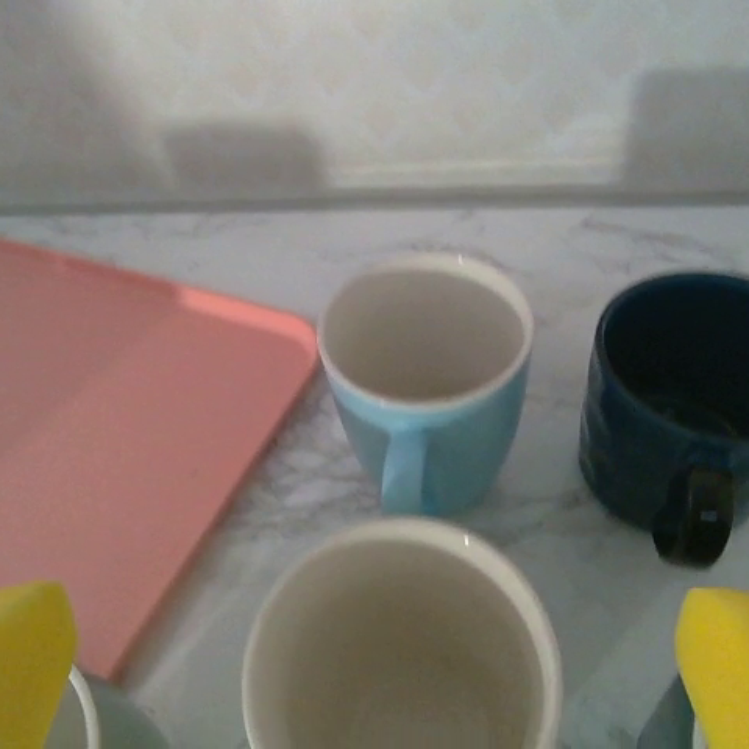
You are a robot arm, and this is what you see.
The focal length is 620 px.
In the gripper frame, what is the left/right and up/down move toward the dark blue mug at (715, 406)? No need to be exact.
Right 16 cm and down 6 cm
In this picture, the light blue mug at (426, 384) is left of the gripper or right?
Right
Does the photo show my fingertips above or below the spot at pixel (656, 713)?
Above
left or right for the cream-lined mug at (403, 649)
Right
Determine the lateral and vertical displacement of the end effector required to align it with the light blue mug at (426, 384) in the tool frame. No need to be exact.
Right 2 cm and down 5 cm
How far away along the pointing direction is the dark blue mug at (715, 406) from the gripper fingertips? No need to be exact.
Approximately 20 cm
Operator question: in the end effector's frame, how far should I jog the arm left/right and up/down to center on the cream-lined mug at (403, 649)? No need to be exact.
Right 1 cm and down 12 cm
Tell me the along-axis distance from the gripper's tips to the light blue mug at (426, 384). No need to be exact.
Approximately 19 cm
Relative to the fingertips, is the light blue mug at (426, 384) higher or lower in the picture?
Higher
